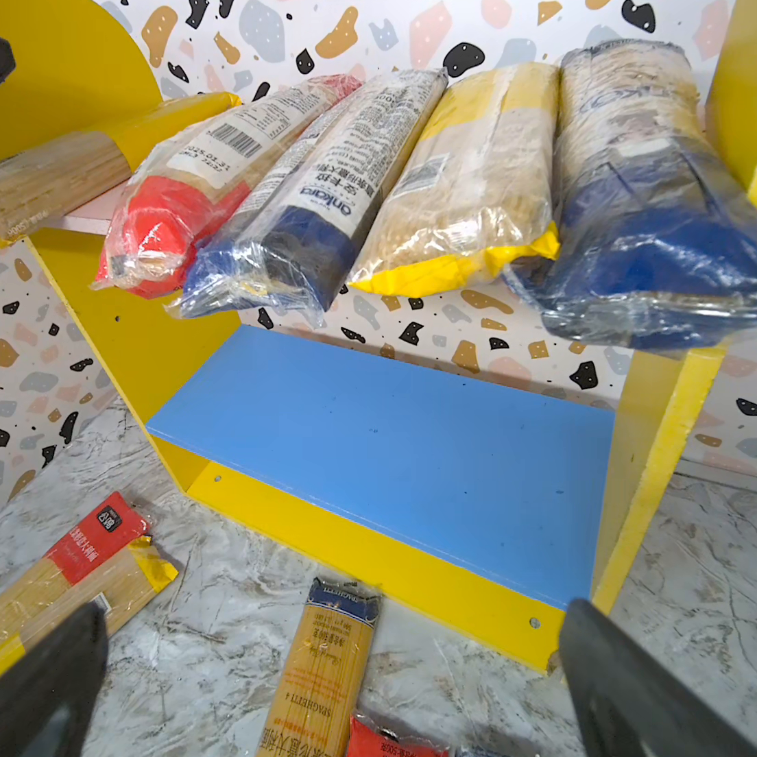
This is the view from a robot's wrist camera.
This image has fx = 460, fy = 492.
**Were this image turned on its side counterclockwise, would the red-ended spaghetti pack seen at (191,184) be shown above or below the yellow-ended pack seen at (465,209)?**
below

**Which way would a fan aimed from the yellow-ended pack seen at (465,209) at the red-ended spaghetti pack seen at (191,184) push the air, right or left as seen by the camera?**
left

